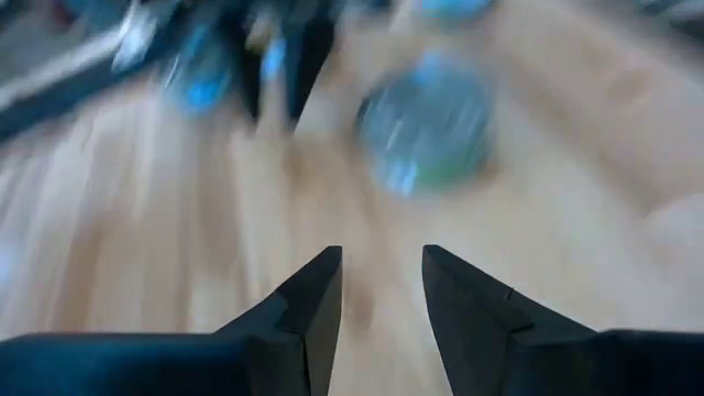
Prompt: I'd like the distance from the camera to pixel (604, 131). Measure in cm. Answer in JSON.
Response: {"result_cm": 21.0}

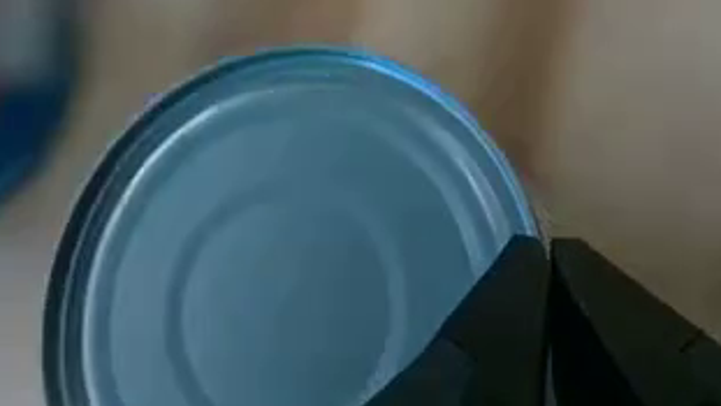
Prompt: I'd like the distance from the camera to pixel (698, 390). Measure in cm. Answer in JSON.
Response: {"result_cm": 6.0}

